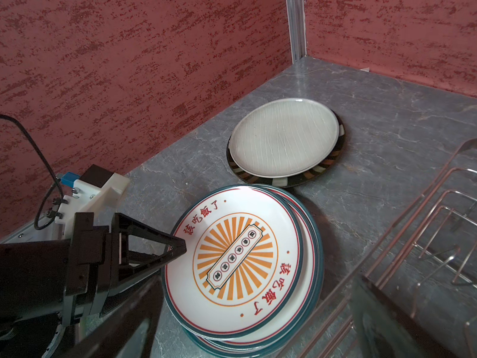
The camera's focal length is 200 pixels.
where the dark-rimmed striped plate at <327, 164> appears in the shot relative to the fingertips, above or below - Above.
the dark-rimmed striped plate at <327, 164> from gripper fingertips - 26.2 centimetres.
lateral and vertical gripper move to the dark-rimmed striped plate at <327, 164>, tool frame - 12.1 centimetres to the right, then 4.3 centimetres down.
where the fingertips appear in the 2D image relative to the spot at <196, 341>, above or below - Above.
